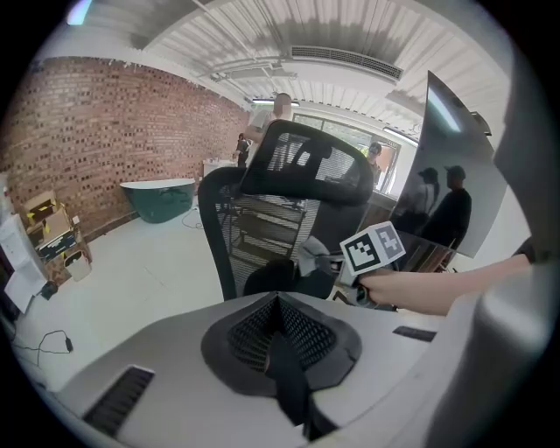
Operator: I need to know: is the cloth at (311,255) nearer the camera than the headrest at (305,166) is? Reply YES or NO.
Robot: NO
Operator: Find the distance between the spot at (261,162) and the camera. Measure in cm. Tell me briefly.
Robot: In camera coordinates, the spot at (261,162) has a depth of 20.5 centimeters.
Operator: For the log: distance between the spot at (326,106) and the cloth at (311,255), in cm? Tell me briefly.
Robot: Measured point to point, the spot at (326,106) and the cloth at (311,255) are 336.5 centimeters apart.
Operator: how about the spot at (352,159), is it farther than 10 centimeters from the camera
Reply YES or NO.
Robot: YES
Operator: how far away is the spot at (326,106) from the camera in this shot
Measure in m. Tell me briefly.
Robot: The distance from the camera to the spot at (326,106) is 2.221 meters.
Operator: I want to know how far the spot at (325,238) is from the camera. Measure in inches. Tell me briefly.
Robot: From the viewpoint of this photo, the spot at (325,238) is 13.5 inches away.
